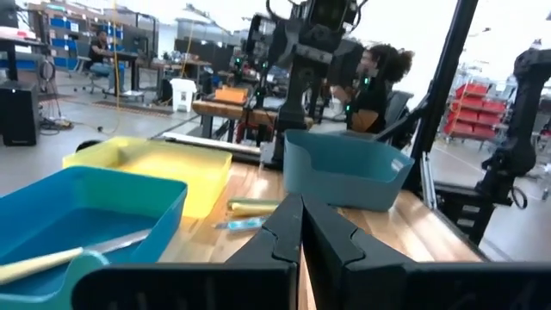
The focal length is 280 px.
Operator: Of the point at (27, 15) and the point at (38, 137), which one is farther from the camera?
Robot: point at (27, 15)
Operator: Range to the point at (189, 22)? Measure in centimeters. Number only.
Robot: 485
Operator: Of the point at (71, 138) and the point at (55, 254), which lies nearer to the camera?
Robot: point at (55, 254)
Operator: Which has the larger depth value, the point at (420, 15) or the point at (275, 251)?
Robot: point at (420, 15)
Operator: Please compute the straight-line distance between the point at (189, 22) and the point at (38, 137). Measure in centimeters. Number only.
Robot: 304
